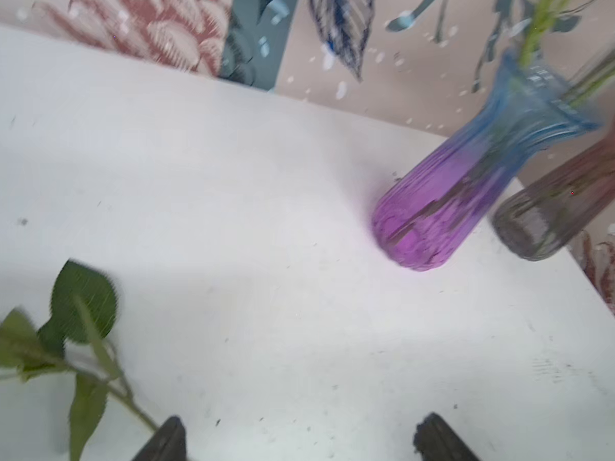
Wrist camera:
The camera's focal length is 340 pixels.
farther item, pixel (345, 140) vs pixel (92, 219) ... pixel (345, 140)
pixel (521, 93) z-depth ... 28 centimeters
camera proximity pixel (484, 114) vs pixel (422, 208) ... pixel (484, 114)
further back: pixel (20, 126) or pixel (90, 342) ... pixel (20, 126)
